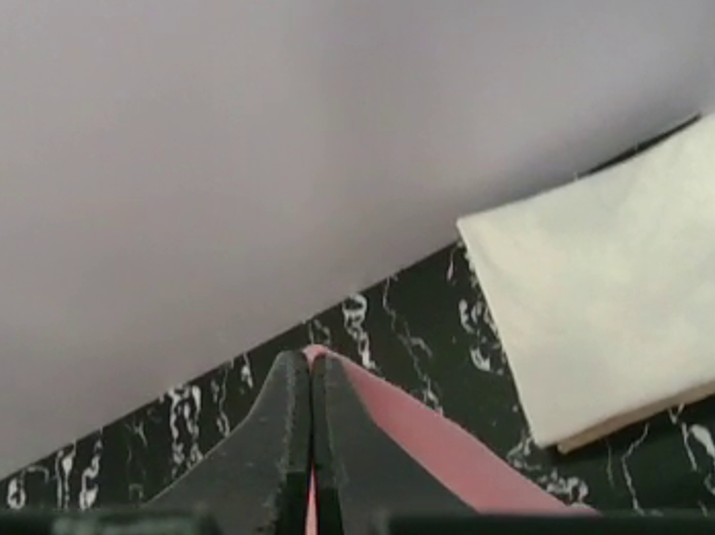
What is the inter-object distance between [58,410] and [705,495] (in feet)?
2.073

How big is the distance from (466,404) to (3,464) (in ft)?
1.793

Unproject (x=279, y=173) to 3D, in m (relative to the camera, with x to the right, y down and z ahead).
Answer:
(-0.067, -0.080, 0.682)

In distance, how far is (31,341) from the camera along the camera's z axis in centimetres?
75.7

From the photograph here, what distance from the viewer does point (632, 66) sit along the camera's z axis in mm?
697

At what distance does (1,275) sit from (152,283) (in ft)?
0.436

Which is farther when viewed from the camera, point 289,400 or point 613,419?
point 613,419

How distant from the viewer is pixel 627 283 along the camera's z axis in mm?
656

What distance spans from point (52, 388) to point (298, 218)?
0.326m

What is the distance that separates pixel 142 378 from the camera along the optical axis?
846mm

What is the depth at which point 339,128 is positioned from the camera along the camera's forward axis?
0.663 metres

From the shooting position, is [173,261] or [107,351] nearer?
[173,261]

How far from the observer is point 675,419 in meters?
0.624

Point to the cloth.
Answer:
(425, 449)

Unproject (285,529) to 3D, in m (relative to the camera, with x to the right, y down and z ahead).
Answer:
(-0.007, 0.025, 0.075)

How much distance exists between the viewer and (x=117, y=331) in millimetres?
777

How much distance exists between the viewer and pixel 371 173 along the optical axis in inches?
27.98

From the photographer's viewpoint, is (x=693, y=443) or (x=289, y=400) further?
(x=693, y=443)
